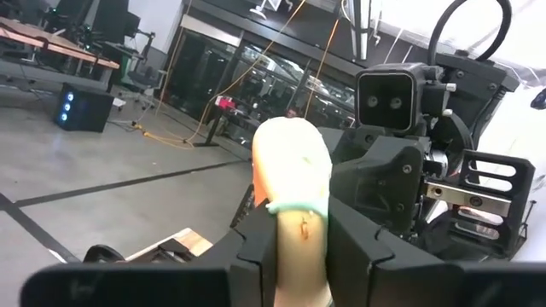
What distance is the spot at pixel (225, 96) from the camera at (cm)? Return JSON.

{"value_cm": 511.9}

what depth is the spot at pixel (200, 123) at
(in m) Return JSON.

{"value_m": 5.403}

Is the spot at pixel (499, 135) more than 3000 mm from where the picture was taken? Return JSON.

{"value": true}

